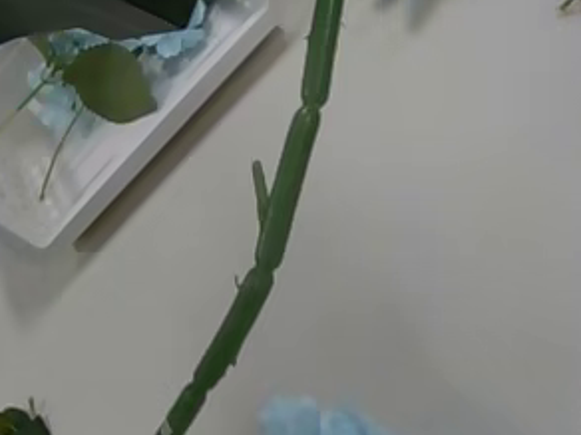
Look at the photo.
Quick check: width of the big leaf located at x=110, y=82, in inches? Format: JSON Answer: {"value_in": 3}
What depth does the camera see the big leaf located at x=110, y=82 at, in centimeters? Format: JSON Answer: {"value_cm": 83}
